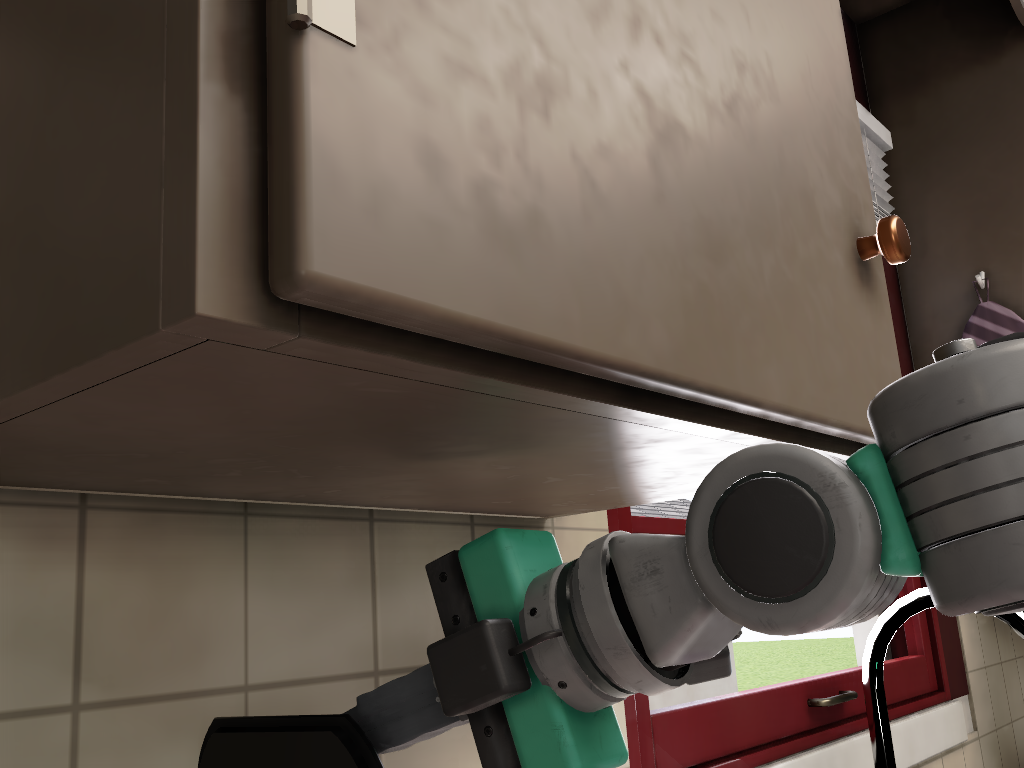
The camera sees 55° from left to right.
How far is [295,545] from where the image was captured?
0.654 meters

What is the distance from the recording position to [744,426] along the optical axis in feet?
1.662

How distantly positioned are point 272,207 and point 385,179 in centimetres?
3.9

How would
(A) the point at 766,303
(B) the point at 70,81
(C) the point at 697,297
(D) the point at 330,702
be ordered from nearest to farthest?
(B) the point at 70,81, (C) the point at 697,297, (A) the point at 766,303, (D) the point at 330,702

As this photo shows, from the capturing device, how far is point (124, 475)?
19.78 inches

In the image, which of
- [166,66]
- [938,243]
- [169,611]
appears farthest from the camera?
[938,243]

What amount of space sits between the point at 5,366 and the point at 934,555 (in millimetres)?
327

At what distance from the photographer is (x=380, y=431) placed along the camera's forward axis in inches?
17.17

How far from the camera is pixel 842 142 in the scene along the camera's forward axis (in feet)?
2.183

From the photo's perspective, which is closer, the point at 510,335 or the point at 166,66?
the point at 166,66

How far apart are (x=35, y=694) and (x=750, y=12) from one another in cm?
55.1

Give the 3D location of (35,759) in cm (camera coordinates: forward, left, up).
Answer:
(50.2, 24.5, -19.3)

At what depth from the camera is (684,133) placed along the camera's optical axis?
1.563ft

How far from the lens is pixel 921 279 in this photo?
181.2 centimetres

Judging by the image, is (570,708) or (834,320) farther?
(834,320)

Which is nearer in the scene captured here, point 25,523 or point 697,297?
point 697,297

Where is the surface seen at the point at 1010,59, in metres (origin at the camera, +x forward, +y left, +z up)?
(1.763, -0.901, 0.586)

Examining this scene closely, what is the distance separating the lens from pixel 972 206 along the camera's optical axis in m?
1.771

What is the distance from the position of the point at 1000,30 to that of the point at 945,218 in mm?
353

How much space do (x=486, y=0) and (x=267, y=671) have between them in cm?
43.7

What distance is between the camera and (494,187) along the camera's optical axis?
0.347m

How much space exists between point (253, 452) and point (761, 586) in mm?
244

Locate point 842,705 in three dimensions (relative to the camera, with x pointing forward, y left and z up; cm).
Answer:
(129.3, -43.8, -42.6)
